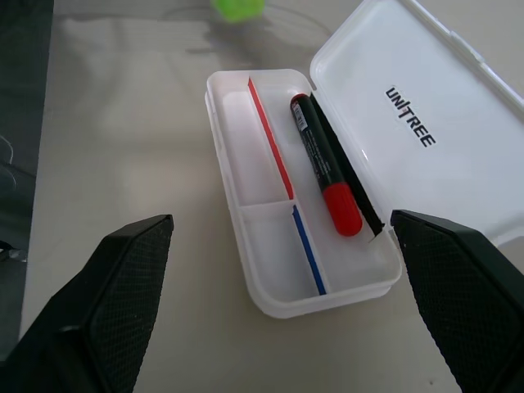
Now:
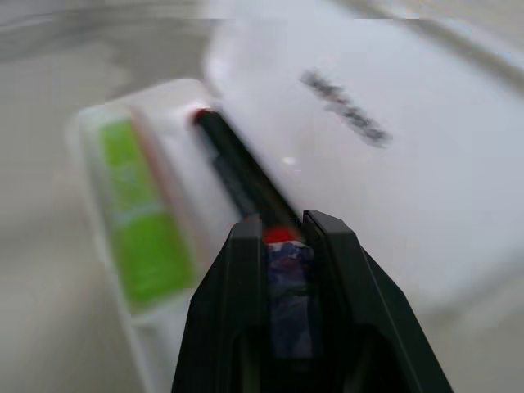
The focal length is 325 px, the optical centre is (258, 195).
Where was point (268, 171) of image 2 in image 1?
[345, 146]
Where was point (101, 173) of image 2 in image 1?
[224, 118]
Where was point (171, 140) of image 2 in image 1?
[276, 109]
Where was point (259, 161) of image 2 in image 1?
[340, 138]
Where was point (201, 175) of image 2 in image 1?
[294, 138]
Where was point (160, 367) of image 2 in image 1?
[250, 242]
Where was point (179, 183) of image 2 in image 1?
[277, 139]
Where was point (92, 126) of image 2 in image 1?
[221, 85]
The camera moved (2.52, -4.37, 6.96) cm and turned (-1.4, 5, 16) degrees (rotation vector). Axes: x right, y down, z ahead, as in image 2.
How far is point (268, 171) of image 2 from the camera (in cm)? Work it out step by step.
Same point in image 1: (345, 146)
Lens distortion: small
Without the rotation = (345, 146) rotated by (1.4, -5, -16) degrees = (298, 121)
Disparity in y = 121 - 171 = -50 px
Pixels from centre = 121 - 195 = -74 px
Depth = (focal length * move down - pixels from centre * move ahead) / disparity = (325 * (-4.37) - (-74) * 6.96) / (-50) = (-1420.25 - (-515.04)) / (-50) = -905.21 / (-50) = 18.1 cm
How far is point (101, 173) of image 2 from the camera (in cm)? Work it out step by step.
Same point in image 1: (224, 118)
Lens distortion: small
Without the rotation = (224, 118) rotated by (1.4, -5, -16) degrees = (173, 125)
Disparity in x = 173 - 101 = 72 px
Pixels from centre = 173 - 258 = -85 px
Depth = (focal length * move right - pixels from centre * move ahead) / disparity = (325 * 2.52 - (-85) * 6.96) / 72 = (819 - (-591.6)) / 72 = 1410.6 / 72 = 19.6 cm
